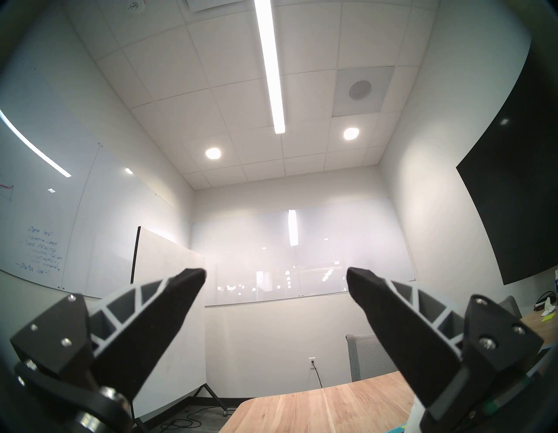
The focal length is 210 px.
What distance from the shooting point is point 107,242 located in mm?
1581

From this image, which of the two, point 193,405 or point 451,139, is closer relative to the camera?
point 451,139

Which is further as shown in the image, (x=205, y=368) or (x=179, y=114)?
(x=205, y=368)

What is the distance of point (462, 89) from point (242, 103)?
200.5 cm

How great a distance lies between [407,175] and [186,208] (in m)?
3.067

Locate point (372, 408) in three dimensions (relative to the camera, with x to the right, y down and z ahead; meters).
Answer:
(0.277, 0.563, 0.506)

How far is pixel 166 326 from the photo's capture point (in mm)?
75

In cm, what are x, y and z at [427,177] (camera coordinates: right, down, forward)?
(160.1, -40.3, 211.8)

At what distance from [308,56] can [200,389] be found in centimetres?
370.3

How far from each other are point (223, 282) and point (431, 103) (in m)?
3.159

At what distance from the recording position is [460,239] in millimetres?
1700

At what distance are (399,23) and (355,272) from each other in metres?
2.373

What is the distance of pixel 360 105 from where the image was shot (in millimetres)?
2289

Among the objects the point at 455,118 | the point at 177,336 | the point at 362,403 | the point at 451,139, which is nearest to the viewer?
the point at 362,403

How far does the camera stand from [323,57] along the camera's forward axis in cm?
177.8

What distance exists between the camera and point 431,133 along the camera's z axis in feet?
6.312

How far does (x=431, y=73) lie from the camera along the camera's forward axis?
5.535 ft

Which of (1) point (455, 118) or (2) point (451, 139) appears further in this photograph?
(2) point (451, 139)

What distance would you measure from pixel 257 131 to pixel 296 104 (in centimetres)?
56.8

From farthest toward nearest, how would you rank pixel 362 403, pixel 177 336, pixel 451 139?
pixel 177 336 > pixel 451 139 > pixel 362 403

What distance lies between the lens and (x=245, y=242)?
3020mm

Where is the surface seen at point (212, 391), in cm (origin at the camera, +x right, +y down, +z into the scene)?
(-72.9, 197.0, 207.6)

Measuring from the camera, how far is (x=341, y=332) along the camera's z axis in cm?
240.6
